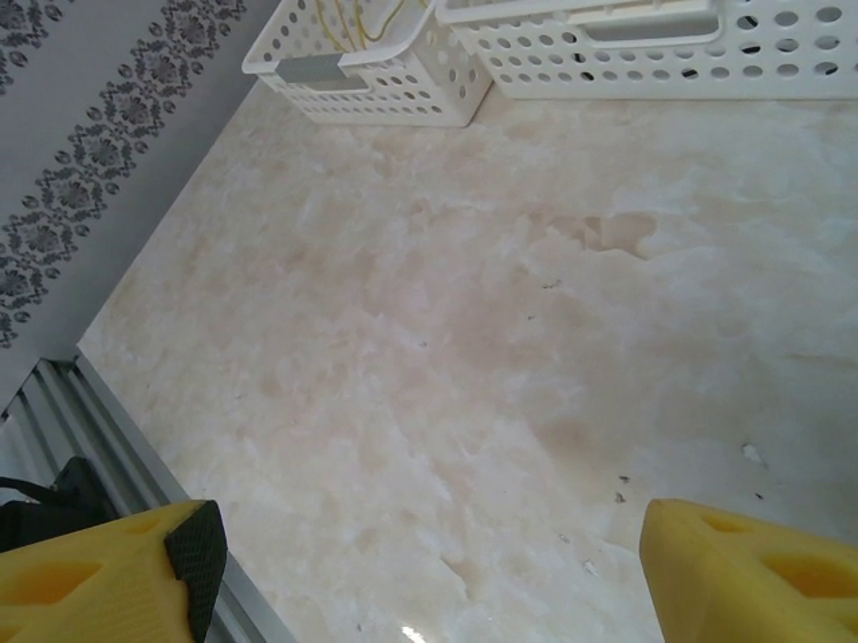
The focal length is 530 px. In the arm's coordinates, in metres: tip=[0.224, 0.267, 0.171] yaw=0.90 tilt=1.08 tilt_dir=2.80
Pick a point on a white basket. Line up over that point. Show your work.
White basket: pixel (543, 47)
Going straight down, the gripper lands at: (640, 586)
Error right in the image ≈ 0.016 m, after correcting for the viewing angle (in raw pixels, the point is left of the landing spot)
Error up in the image ≈ 0.272 m
Image right, in the arm's axes = (cos(yaw), sin(yaw)) = (cos(0.90), sin(0.90)) = (0.622, 0.783)
Image up, in the arm's axes = (-sin(yaw), cos(yaw)) = (-0.783, 0.622)
Move = error right × image right + error up × image up = 0.016 × (0.622, 0.783) + 0.272 × (-0.783, 0.622) = (-0.203, 0.182) m
Goal = tip + move = (0.224, 0.267) + (-0.203, 0.182) = (0.021, 0.449) m
Distance to move = √((-0.203)² + 0.182²) = 0.273 m
Lined up to begin with (within 0.02 m)? 0.273 ≥ 0.02, so no
